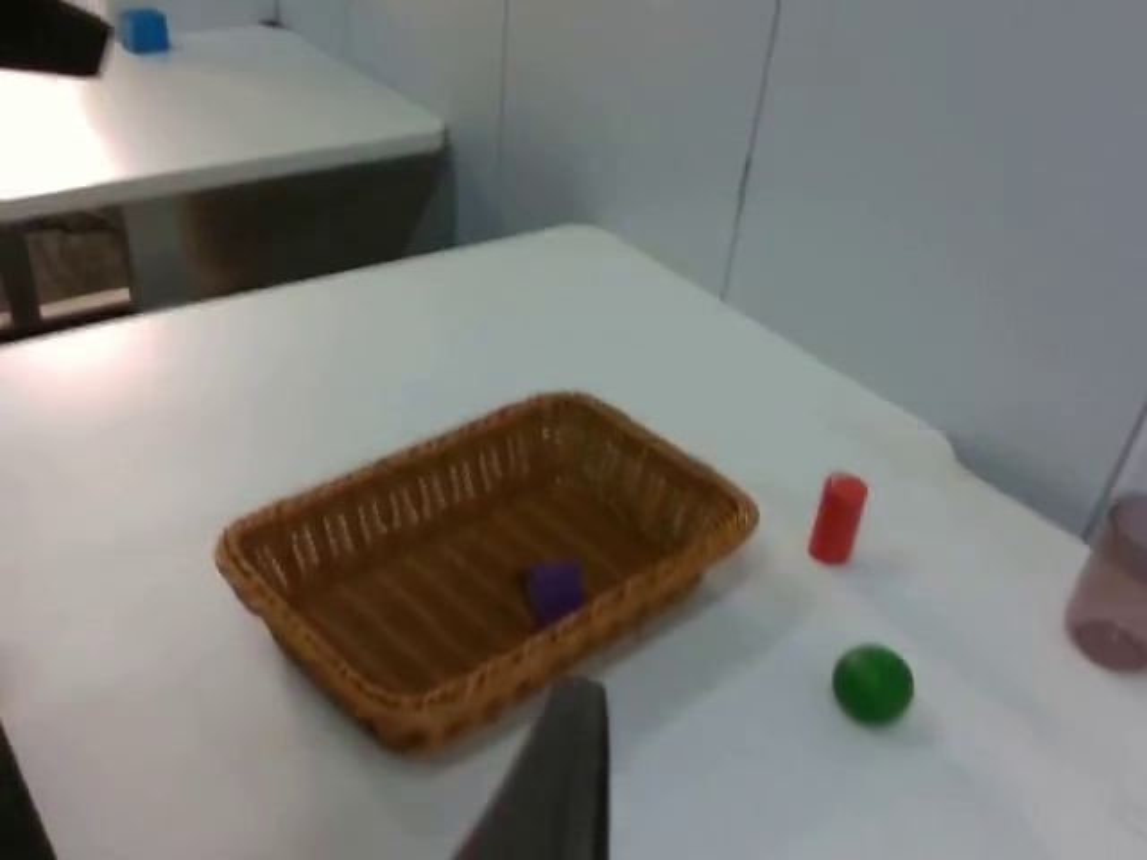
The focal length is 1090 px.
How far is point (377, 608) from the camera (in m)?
0.666
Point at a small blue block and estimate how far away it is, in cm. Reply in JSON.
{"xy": [144, 27], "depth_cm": 159.1}
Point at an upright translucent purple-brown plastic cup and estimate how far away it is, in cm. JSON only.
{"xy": [1115, 592], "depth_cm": 66.0}
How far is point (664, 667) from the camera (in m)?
0.652
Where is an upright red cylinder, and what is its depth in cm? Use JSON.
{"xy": [836, 520], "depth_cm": 72.8}
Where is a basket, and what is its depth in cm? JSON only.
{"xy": [482, 441], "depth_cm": 74.3}
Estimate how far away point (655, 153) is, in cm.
111.7
